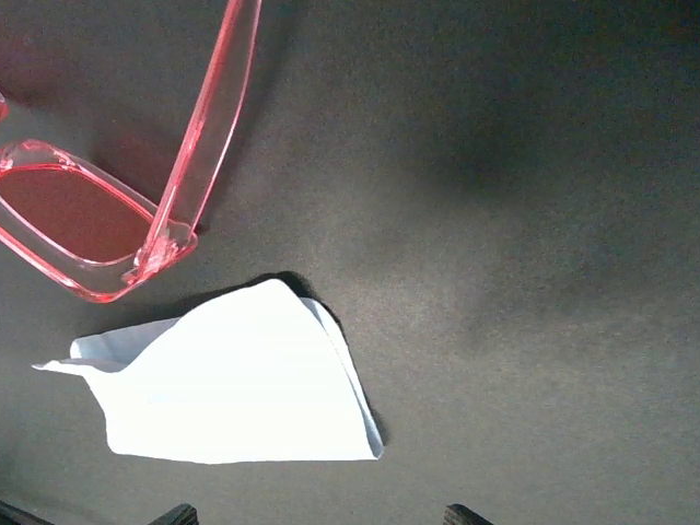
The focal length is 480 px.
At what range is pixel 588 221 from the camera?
11.3cm

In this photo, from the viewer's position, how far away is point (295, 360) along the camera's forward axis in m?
0.156

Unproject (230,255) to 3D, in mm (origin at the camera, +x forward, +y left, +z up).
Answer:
(153, 40, 2)

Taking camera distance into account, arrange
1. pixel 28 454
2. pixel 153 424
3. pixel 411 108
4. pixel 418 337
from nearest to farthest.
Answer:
pixel 411 108 → pixel 418 337 → pixel 153 424 → pixel 28 454

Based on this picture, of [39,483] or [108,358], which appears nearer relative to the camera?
[108,358]

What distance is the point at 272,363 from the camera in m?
0.159

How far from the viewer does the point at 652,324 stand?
0.118m

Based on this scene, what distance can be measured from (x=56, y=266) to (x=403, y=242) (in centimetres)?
9.3

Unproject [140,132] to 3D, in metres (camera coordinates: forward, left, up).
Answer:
(0.147, 0.067, 0.042)

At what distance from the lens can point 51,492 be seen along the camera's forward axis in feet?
0.901

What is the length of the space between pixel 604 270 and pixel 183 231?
111 mm

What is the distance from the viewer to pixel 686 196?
0.345 feet

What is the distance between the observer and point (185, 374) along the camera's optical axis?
0.173 m

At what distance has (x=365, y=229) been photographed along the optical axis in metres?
0.133

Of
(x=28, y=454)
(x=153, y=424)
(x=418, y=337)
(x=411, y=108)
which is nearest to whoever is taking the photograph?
(x=411, y=108)

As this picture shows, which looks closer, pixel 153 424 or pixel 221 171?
pixel 221 171

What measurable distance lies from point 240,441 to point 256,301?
6.5 centimetres

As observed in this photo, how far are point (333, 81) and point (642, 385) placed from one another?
11.0 centimetres

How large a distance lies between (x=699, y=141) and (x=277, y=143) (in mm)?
97

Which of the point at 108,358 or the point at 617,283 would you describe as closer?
the point at 617,283

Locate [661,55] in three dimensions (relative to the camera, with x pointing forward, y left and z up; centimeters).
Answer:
(9.7, -6.1, 4.1)

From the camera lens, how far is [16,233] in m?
0.121

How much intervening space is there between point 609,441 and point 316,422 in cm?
8.7
